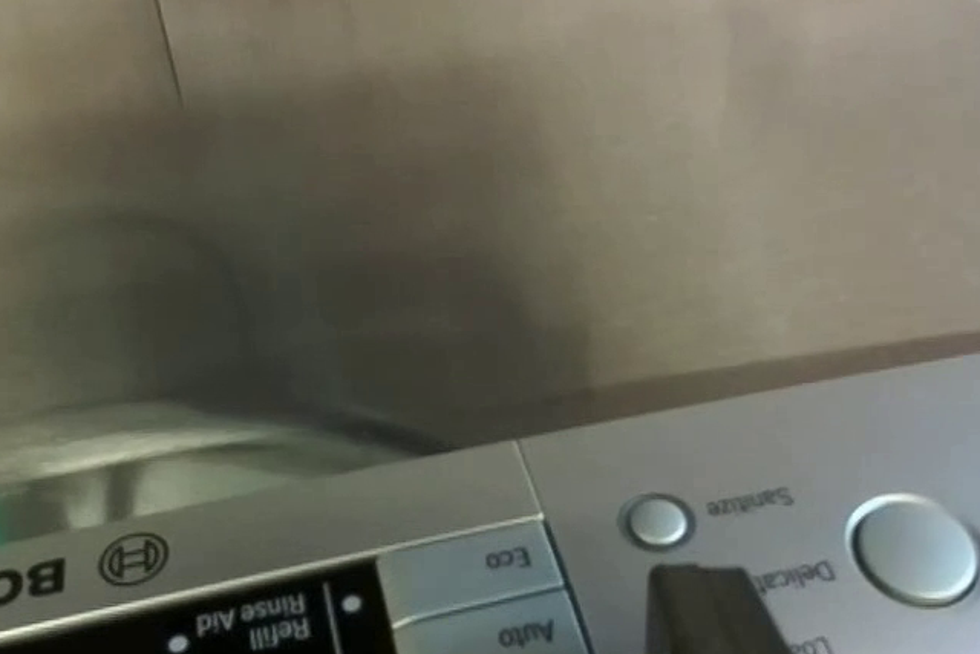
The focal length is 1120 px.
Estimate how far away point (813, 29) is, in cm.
35.2
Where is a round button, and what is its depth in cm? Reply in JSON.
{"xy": [916, 549], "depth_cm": 19.1}
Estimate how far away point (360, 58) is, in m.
0.361
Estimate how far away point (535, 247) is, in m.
0.278
